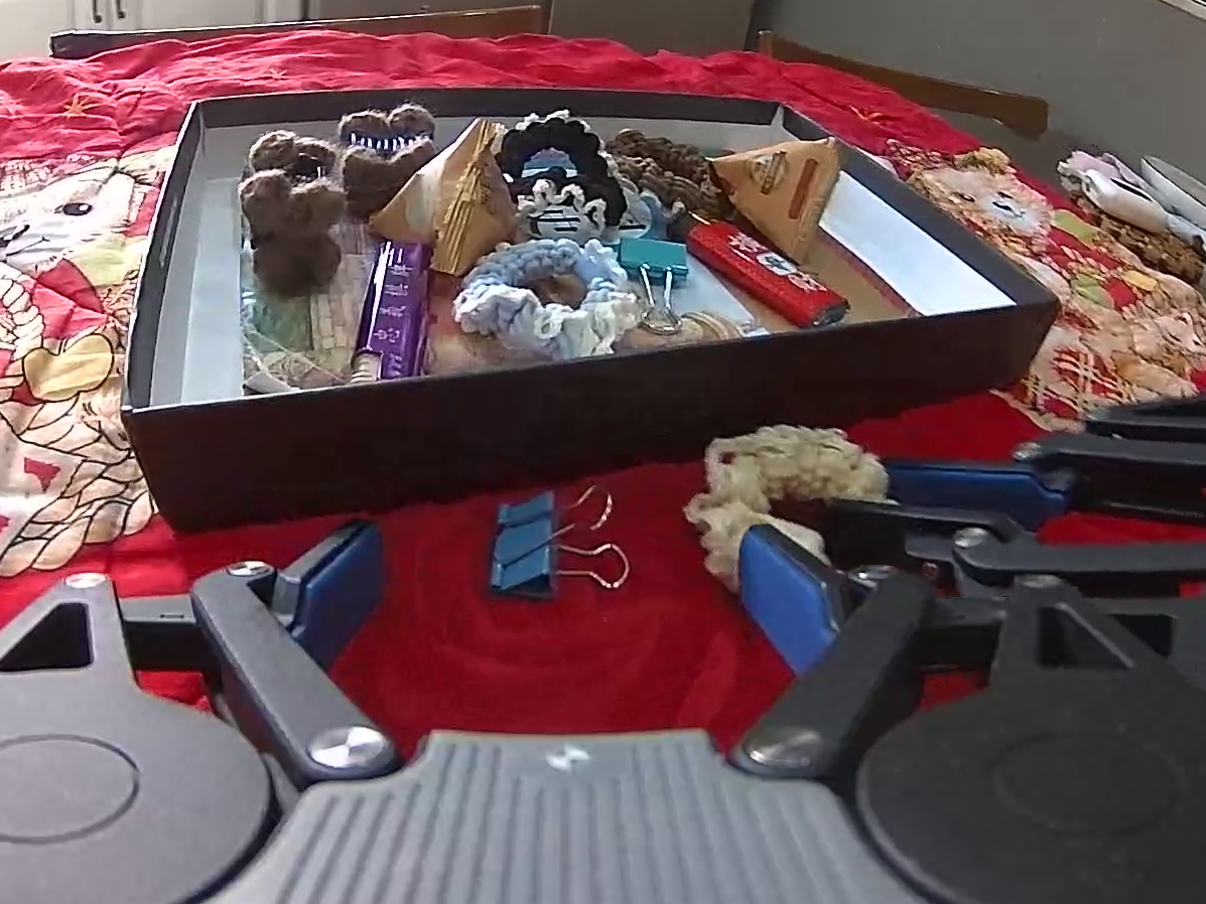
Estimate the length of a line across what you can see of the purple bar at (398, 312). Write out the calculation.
Physical size ≈ 1.9 cm
Edges: (363, 309), (425, 316)
Size in pixels = sqrt((425 - 363)^2 + (316 - 309)^2) = 62 px
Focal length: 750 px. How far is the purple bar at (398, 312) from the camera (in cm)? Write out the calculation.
Distance from the camera = focal length * physical size / size in pixels = 750 * 1.9 / 62 = 23.0 cm
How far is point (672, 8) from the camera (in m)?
1.425
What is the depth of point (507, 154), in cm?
32.0
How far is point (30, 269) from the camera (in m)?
0.244
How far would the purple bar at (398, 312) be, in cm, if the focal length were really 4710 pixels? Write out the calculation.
Distance from the camera = focal length * physical size / size in pixels = 4710 * 1.9 / 62 = 144.3 cm
